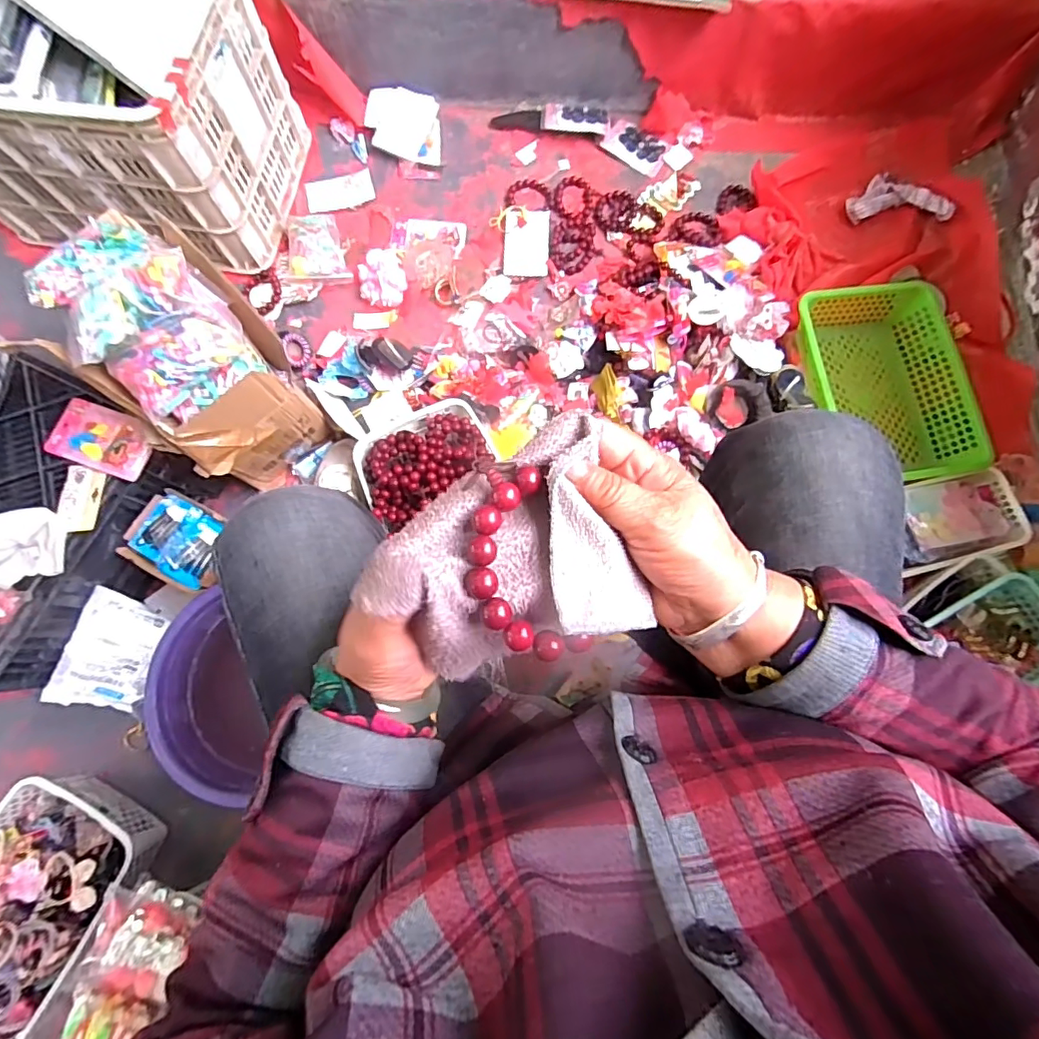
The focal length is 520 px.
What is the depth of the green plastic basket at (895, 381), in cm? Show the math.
Endpoints: (856, 286), (920, 481)
True span ≈ 33.5 cm
Span in pixels = sqrt((920 - 856)^2 + (481 - 286)^2) = 205 px
Distance = focal length * true span / span in pixels = 520 * 33.5 / 205 = 85.0 cm
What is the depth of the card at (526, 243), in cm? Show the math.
Endpoints: (523, 208), (520, 278)
True span ≈ 13.0 cm
Span in pixels = sqrt((523 - 520)^2 + (278 - 208)^2) = 70 px
Distance = focal length * true span / span in pixels = 520 * 13.0 / 70 = 96.6 cm
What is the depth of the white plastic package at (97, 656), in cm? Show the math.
Endpoints: (122, 594), (66, 706)
True span ≈ 17.4 cm
Span in pixels = sqrt((122 - 66)^2 + (706 - 594)^2) = 125 px
Distance = focal length * true span / span in pixels = 520 * 17.4 / 125 = 72.4 cm
